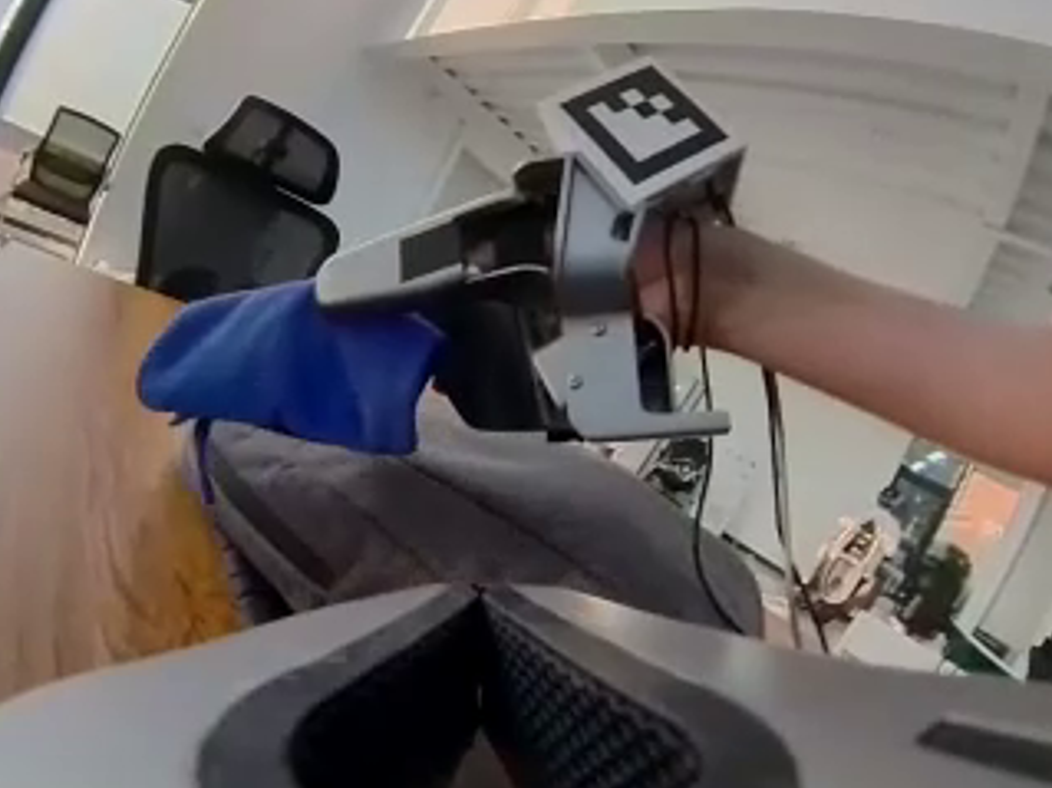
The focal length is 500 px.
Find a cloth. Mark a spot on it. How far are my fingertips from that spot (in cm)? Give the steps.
Where the fingertips would meet: pixel (507, 564), depth ≈ 11.0 cm
Cloth: pixel (262, 361), depth ≈ 22.0 cm
Ahead = object depth − fingertip depth = 22.0 − 11.0 = 11.0 cm
Right of the fingertips ≈ -10.5 cm
Down from the fingertips ≈ -4.2 cm
Total distance = √(ahead² + right² + down²) = √(11.0² + (-10.5)² + (-4.2)²) = 15.8 cm
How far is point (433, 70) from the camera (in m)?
3.865
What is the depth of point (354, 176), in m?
3.805
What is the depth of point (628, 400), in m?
0.180
